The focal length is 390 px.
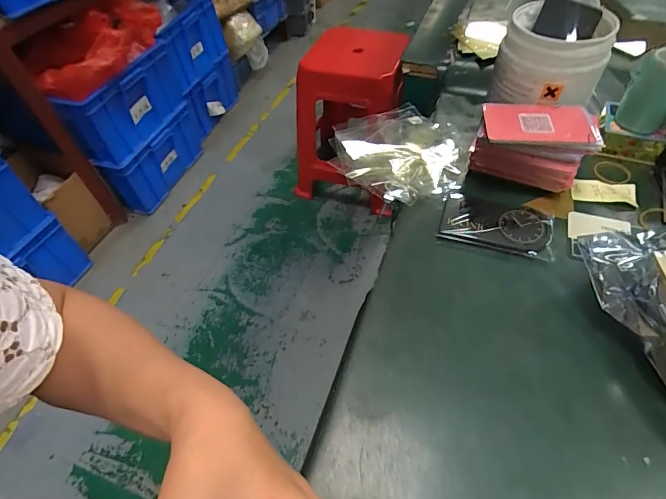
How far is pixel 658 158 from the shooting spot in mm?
375

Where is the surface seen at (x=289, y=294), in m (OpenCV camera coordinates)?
(-0.134, 0.140, 1.214)

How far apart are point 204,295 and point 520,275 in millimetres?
1064

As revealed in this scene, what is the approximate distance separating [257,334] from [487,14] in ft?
3.026

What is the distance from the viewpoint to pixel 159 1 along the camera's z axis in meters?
1.592

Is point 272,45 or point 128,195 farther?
point 272,45

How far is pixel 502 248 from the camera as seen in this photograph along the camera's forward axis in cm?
32.7

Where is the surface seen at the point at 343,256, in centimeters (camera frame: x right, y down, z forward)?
(3.6, 2.3, 130.0)

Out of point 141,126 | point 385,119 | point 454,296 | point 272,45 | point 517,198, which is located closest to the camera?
point 454,296

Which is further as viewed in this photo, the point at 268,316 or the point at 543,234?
the point at 268,316

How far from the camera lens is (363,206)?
1.419 meters

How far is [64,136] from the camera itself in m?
1.159

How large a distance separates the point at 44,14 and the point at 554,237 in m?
1.512

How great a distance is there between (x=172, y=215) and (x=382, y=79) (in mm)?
883

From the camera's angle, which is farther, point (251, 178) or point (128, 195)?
point (251, 178)

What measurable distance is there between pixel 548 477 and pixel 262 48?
2181 mm

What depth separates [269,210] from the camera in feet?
4.802

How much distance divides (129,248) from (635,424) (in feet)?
4.773

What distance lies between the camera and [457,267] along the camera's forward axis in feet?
1.066

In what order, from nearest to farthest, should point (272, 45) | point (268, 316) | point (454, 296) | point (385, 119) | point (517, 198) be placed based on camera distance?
point (454, 296) → point (517, 198) → point (385, 119) → point (268, 316) → point (272, 45)

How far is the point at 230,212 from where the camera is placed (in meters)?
1.470

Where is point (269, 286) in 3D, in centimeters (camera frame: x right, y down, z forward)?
(-19.9, 11.6, 123.9)

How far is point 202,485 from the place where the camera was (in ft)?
0.605
